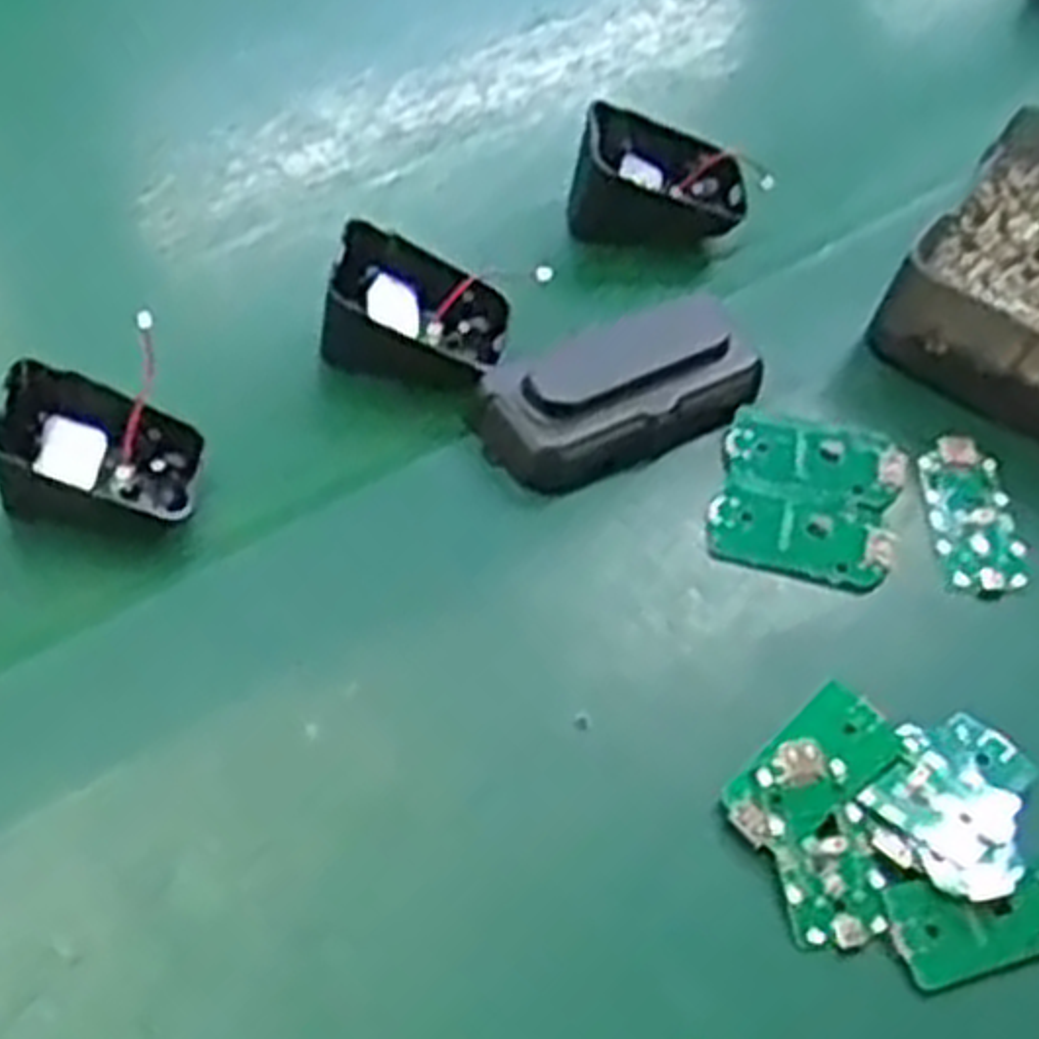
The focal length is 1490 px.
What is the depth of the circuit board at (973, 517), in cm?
53.8
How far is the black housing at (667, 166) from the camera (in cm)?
59.9
